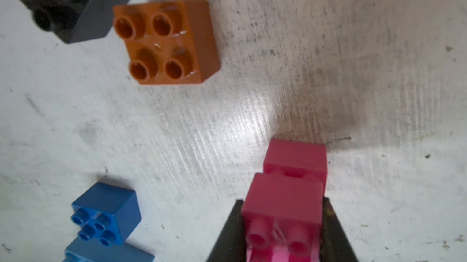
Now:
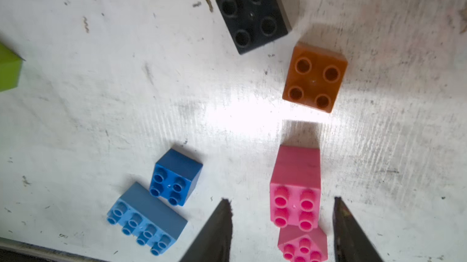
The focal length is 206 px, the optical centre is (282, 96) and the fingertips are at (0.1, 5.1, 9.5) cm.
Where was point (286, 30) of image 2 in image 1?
out of view
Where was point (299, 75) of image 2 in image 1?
[128, 43]
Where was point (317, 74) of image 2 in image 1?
[150, 34]
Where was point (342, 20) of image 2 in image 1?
out of view
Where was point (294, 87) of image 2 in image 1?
[132, 63]
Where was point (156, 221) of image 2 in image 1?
out of view
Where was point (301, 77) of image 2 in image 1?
[133, 45]
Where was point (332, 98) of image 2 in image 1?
[183, 62]
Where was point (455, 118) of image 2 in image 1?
[395, 34]
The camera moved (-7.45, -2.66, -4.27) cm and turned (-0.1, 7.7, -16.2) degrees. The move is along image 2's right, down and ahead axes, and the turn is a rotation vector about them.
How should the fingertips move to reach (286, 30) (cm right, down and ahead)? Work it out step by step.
Same point in image 1: out of view, so can't triangulate
Depth by eye ≈ 11.5 cm
Right of the camera ≈ 0.2 cm
Down from the camera ≈ -3.4 cm
Offset = (right, down, depth) − fingertips = (0.2, -3.4, 11.5) − (0.1, 5.1, 9.5) = (0.1, -8.5, 2.0) cm
Would the fingertips close on that exact spot? no
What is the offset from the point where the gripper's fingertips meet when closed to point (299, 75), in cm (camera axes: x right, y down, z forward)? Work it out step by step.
Same point in image 1: (128, 43)
Lens distortion: small
With the camera's turn undone = (128, 43) rotated by (0.1, -7.7, 16.2) degrees = (105, -13)
Shift in x = 105 − 299 = -194 px
Pixels from centre = 105 − 282 = -177 px
Depth = (focal length × move right − pixels from centre × move ahead) ÷ shift = (206 × (-7.45) − (-177) × (-4.27)) ÷ (-194) = (-1534.7 − 755.79) ÷ (-194) = -2290.49 ÷ (-194) = 11.8 cm
Right of the camera = (x − centre x) × depth ÷ focal length = (299 − 282) × 11.8 ÷ 206 = 1.0 cm
Down from the camera = (y − centre y) × depth ÷ focal length = (75 − 96) × 11.8 ÷ 206 = -1.2 cm
Offset = (right, down, depth) − fingertips = (1.0, -1.2, 11.8) − (0.1, 5.1, 9.5) = (0.9, -6.3, 2.3) cm
Would the fingertips close on that exact spot? no
